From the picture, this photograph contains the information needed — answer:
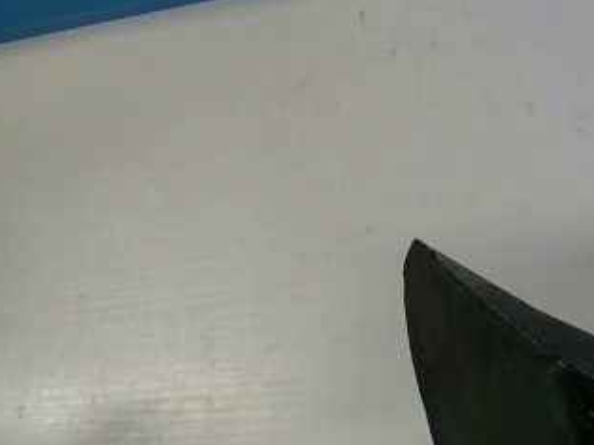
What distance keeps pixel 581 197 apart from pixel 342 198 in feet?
0.348

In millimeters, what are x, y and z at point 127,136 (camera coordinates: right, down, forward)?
(-94, -48, 402)

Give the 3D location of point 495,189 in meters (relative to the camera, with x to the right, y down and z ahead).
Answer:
(0.090, -0.016, 0.350)

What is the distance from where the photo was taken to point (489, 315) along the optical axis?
0.106 meters

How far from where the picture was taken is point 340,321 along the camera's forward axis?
34.3 cm

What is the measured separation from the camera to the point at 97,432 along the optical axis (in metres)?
0.346

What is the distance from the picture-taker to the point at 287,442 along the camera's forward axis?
0.329 meters

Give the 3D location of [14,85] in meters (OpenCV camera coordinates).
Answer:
(-0.172, -0.083, 0.432)

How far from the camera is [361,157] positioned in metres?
0.369

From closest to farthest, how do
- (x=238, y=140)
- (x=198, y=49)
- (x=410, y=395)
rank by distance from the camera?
(x=410, y=395), (x=238, y=140), (x=198, y=49)

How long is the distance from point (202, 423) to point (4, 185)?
0.589 feet

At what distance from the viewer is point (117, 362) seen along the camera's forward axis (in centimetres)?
35.7

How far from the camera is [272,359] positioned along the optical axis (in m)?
0.343

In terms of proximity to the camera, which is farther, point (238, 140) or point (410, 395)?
point (238, 140)

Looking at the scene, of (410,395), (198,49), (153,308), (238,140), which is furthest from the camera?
(198,49)

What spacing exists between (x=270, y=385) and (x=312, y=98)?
0.147 m

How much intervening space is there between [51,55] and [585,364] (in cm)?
40.6

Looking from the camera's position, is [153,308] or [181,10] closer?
[153,308]

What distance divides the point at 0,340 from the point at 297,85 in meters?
0.204

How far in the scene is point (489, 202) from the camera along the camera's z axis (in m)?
0.349

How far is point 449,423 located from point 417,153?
25.1cm

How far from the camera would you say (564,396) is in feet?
0.276
